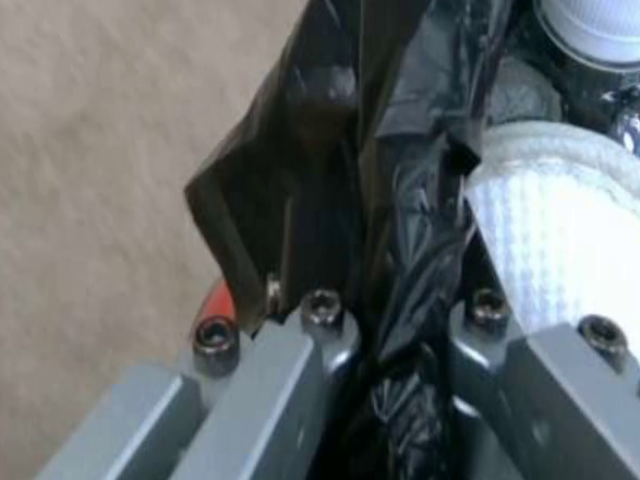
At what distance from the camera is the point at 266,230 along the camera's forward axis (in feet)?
0.409

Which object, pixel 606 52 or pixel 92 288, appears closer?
pixel 606 52

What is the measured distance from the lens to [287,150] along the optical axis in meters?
0.114

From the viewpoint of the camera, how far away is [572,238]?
4.73 inches

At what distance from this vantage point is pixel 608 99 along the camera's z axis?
0.124 metres

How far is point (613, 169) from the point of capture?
11.9 centimetres

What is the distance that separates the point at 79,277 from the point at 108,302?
0.037 metres

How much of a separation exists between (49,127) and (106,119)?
6.8 cm

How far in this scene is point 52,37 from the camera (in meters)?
0.658

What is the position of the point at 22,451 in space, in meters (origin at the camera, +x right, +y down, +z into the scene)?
(-0.270, 0.143, 0.494)

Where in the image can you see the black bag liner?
(377, 118)

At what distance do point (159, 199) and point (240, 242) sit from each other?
22.07 inches

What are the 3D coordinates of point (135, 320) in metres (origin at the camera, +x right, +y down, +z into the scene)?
(-0.202, 0.065, 0.594)

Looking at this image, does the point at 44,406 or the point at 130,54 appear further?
the point at 130,54

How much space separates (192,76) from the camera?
2.513 feet

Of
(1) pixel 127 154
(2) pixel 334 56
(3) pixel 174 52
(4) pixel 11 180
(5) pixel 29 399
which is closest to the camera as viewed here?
(2) pixel 334 56

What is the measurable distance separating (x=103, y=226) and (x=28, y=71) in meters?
0.171

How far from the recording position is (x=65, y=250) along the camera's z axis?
577 mm
